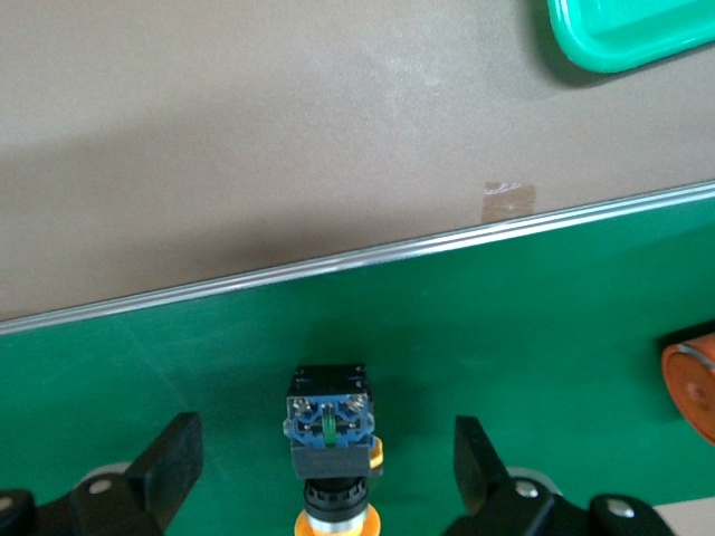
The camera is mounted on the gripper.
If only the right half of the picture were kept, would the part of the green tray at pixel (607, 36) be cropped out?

no

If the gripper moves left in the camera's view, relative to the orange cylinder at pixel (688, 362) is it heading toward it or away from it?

away from it

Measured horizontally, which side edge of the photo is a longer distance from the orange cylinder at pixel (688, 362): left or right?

left

